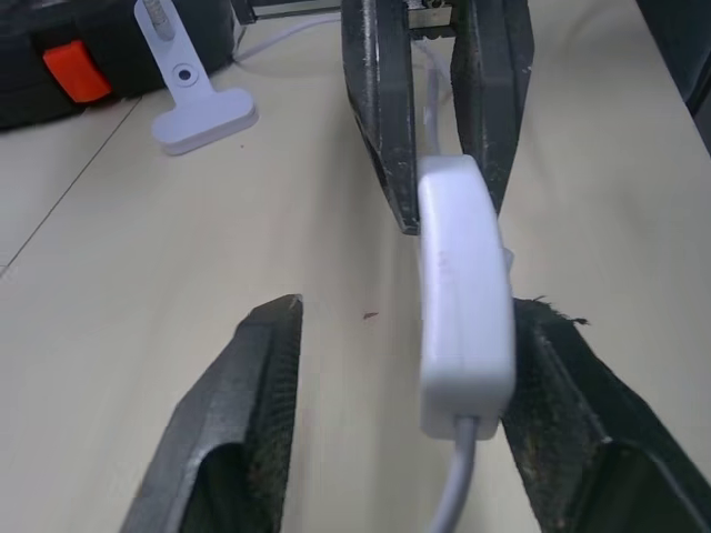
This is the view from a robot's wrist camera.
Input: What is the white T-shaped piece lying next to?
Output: It is next to the black object with the orange-red part.
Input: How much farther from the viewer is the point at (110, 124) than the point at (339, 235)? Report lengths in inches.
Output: 4.7
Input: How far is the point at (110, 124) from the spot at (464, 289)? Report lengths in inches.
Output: 14.6
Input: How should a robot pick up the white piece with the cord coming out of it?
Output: Grip its sides gently, without tugging the cord.
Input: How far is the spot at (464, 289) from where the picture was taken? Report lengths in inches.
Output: 2.7
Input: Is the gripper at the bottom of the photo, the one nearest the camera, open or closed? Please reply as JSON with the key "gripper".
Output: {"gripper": "open"}
